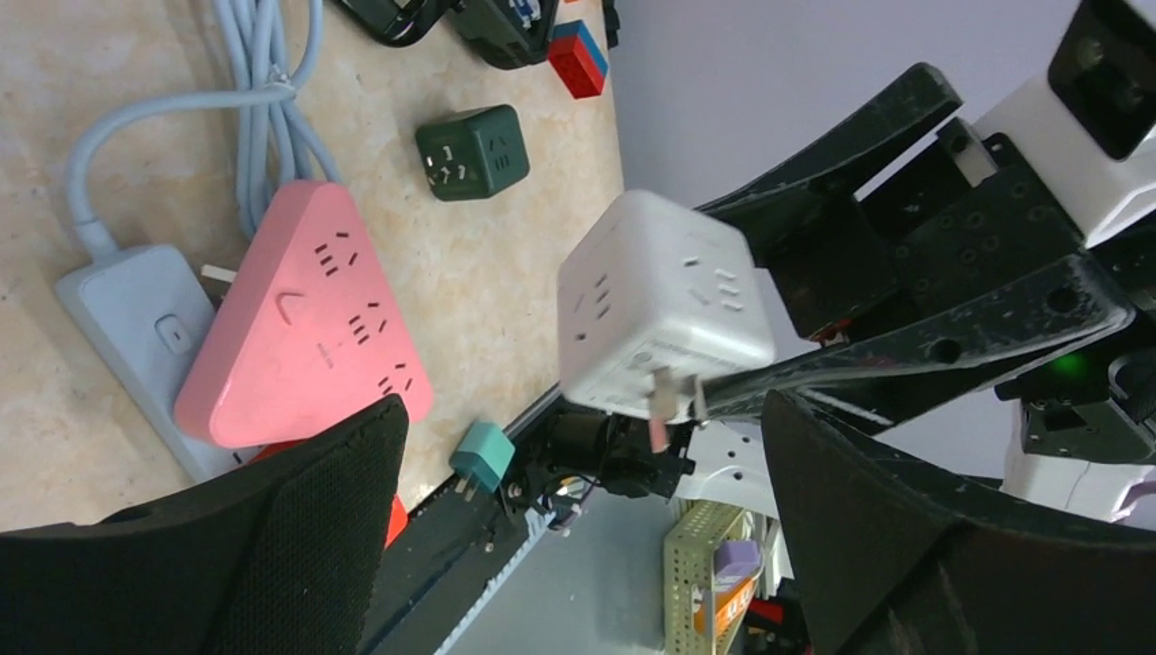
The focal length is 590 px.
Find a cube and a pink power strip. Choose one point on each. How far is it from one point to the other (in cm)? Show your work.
Cube: at (470, 146), depth ≈ 41.0 cm
Pink power strip: at (307, 354), depth ≈ 28.9 cm
Offset across the image ≈ 15.0 cm
Depth offset = 41.0 - 28.9 = 12.1 cm
Total distance = √(offset across the image² + depth offset²) = √(15.0² + 12.1²) = 19.3 cm
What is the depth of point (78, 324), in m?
0.260
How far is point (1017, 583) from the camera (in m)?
0.063
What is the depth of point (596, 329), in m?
0.188
